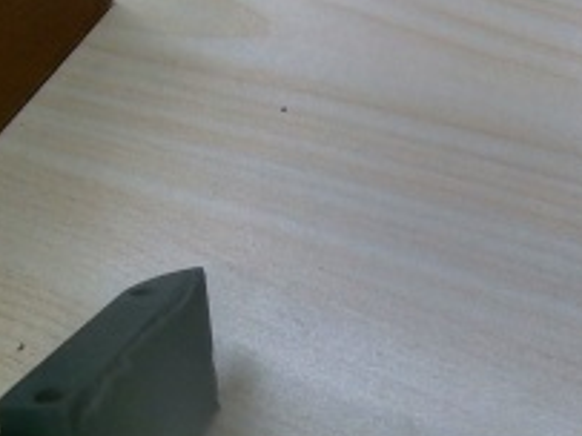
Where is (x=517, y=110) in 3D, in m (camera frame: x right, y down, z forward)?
(0.048, -0.023, 0.129)

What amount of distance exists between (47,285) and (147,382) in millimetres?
57

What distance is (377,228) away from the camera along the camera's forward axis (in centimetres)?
11.8

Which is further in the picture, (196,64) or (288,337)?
(196,64)

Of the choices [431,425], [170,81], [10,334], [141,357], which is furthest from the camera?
[170,81]

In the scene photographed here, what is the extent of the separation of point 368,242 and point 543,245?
0.033 metres

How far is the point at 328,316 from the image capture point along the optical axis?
0.361ft

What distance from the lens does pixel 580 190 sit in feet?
0.380

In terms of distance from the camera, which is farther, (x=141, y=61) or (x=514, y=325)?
(x=141, y=61)

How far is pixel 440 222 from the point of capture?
0.117m

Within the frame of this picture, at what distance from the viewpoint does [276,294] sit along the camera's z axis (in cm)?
11.4

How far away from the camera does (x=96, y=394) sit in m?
0.065

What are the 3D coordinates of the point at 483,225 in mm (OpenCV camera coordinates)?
(37, 1, 115)

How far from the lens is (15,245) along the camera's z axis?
5.07 inches

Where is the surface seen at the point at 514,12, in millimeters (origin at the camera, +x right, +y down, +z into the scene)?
(53, -49, 145)

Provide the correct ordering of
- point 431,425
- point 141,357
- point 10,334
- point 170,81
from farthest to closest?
point 170,81 → point 10,334 → point 431,425 → point 141,357

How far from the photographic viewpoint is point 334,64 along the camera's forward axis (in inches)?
5.64

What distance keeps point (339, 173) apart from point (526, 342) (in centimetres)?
5.0

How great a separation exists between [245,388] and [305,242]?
1.16 inches

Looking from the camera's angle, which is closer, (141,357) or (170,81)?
(141,357)

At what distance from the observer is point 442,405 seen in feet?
0.321

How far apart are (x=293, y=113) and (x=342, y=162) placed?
1.7cm

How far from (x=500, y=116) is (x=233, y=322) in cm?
6.9
